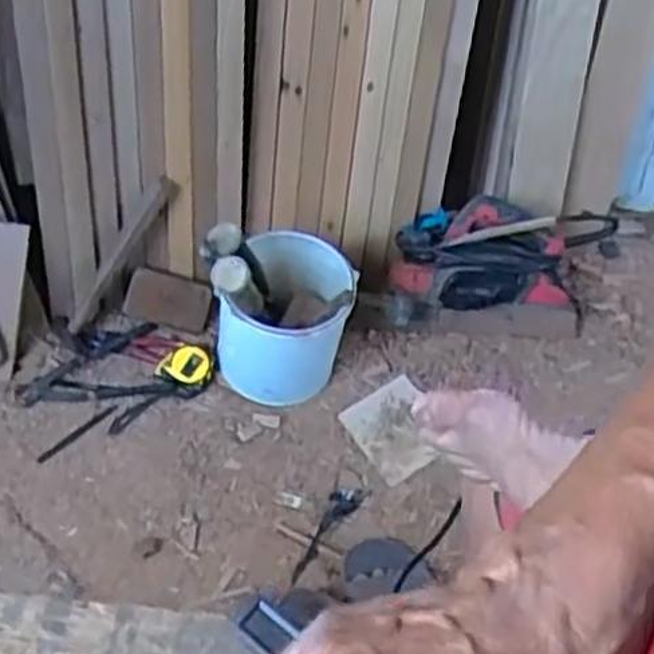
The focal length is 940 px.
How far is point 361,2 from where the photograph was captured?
121.5 cm

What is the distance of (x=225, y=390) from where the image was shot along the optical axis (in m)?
1.349

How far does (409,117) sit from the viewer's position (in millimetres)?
1374

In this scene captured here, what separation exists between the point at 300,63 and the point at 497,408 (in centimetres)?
74.5

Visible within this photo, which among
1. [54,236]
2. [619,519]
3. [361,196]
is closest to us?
[619,519]

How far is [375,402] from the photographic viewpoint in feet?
4.441

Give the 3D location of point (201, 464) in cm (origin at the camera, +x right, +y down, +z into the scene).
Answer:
(-17.2, 18.8, 128.8)

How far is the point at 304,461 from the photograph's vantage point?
1.314m

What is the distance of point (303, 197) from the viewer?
141.9cm

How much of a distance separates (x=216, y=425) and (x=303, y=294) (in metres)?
0.224

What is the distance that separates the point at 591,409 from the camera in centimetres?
142.3

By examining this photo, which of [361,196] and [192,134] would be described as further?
[361,196]

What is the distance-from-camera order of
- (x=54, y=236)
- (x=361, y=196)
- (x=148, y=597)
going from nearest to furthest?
(x=148, y=597)
(x=54, y=236)
(x=361, y=196)

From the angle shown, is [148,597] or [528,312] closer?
[148,597]

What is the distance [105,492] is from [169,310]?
294mm

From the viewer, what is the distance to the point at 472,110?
1.375 meters

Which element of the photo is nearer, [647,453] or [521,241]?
[647,453]

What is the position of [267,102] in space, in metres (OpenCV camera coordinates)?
(-0.083, -0.312, 1.304)

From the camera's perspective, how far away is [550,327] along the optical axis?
1.446 metres

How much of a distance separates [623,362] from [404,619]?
3.960 ft

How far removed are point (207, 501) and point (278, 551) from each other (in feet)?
0.381

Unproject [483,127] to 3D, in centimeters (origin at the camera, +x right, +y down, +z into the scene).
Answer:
(23.2, -29.7, 141.3)

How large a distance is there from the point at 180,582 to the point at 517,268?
0.645 metres
